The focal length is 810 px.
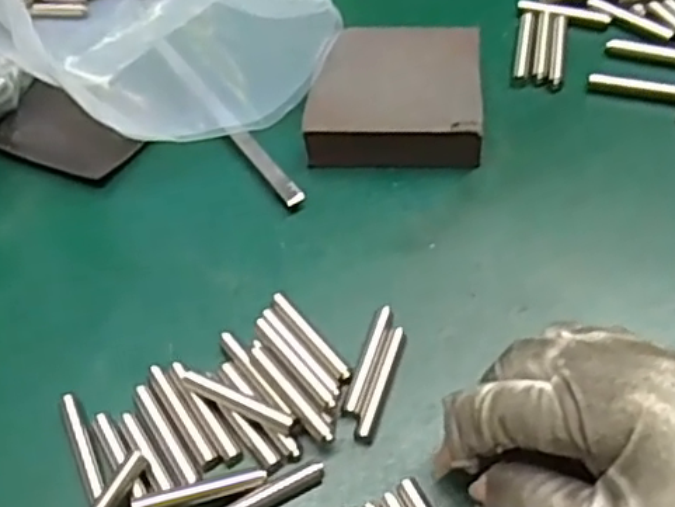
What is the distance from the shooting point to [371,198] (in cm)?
37.5

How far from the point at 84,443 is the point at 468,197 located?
7.67 inches

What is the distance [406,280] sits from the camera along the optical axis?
34.7 cm

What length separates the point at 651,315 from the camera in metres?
0.332

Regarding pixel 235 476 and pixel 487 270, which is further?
pixel 487 270

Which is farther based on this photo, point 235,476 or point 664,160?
point 664,160

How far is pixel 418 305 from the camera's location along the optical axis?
1.111ft

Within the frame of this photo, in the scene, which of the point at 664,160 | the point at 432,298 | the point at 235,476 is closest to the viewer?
the point at 235,476

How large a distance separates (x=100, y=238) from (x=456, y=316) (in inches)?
6.74

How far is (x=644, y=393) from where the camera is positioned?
0.233m

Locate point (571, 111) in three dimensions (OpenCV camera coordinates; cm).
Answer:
(11.5, -7.0, 39.7)

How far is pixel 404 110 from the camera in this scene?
37.5cm

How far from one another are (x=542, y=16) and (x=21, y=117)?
27.5 centimetres

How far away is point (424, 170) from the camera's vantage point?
382 millimetres

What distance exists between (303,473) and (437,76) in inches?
7.69

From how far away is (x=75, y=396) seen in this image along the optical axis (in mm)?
324

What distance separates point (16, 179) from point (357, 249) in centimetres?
17.7

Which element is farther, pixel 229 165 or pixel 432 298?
pixel 229 165

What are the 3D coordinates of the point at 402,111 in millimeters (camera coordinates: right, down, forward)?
(30, -65, 374)

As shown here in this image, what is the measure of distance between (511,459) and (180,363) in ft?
0.457

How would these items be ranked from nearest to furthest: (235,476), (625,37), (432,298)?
(235,476)
(432,298)
(625,37)

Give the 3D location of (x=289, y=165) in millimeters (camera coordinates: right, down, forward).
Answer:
(-23, -42, 386)

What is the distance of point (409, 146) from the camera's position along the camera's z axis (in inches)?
14.70
